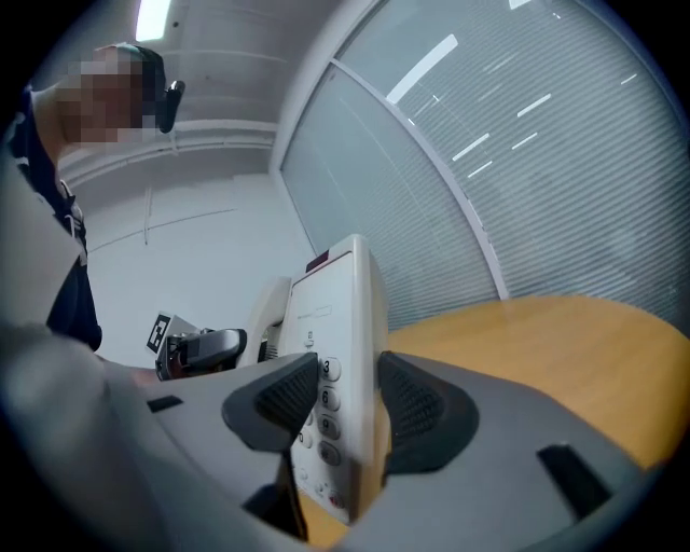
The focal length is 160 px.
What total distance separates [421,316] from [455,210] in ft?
1.736

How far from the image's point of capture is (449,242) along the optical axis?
1.970 ft

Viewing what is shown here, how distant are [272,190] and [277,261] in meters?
0.841

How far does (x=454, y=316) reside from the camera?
1.901 feet

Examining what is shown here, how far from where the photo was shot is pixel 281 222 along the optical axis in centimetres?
149.7

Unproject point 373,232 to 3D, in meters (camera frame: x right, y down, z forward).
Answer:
(0.144, -0.225, 0.866)

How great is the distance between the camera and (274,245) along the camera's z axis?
1.395 metres

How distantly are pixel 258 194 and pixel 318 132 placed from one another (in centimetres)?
92.9

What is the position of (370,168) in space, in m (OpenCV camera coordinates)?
(0.119, -0.539, 0.749)

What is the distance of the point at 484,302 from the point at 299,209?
4.725 ft

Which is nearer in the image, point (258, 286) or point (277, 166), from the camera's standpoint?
point (258, 286)

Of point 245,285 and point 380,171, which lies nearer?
point 380,171

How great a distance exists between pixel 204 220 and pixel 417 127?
168.6cm

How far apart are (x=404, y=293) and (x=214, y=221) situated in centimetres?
163.4

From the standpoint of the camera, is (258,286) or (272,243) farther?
(272,243)

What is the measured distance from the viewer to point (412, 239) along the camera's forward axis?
0.717 metres

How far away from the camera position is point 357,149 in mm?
756

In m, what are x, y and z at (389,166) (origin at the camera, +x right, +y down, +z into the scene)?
(0.201, -0.504, 0.674)

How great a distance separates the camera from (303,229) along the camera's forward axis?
1365mm

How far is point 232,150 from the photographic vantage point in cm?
146.1

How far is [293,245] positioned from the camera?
58.46 inches

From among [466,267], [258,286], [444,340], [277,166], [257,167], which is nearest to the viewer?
[444,340]

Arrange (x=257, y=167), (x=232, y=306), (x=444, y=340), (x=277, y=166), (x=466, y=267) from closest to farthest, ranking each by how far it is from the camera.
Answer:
(x=444, y=340) < (x=466, y=267) < (x=232, y=306) < (x=277, y=166) < (x=257, y=167)
